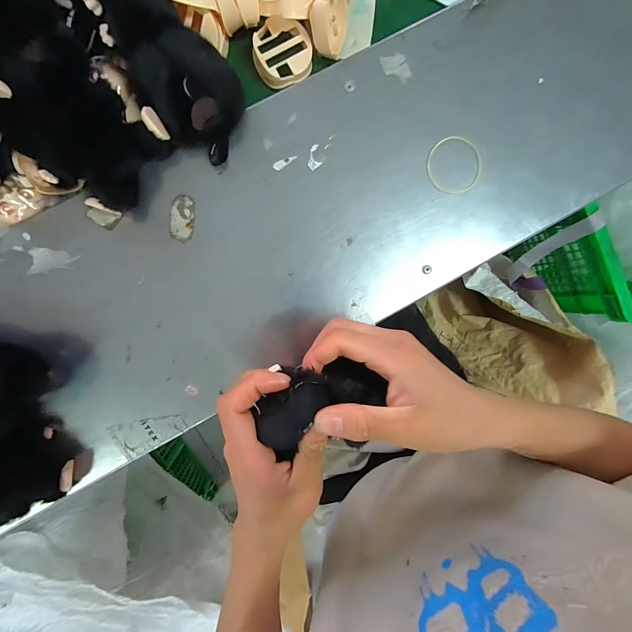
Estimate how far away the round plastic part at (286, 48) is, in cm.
28.4
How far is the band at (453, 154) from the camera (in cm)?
29.5
